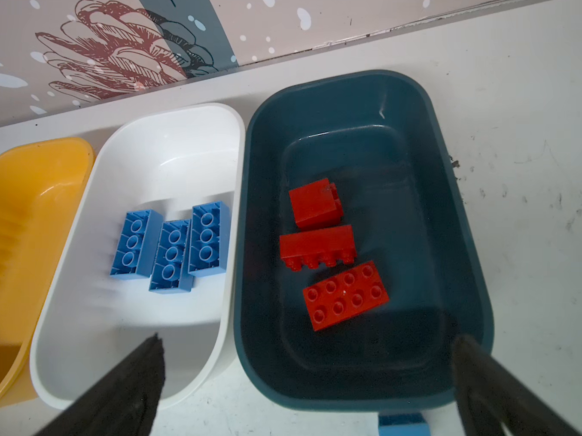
Prompt: Suppose someone nudged the blue brick at [133, 261] closer to the gripper. In the camera's view, would it shift left or right?
Response: right

Prompt: If you were aiming the camera, would you swing it right or left to put the white container at [168, 165] dead centre?
Response: left

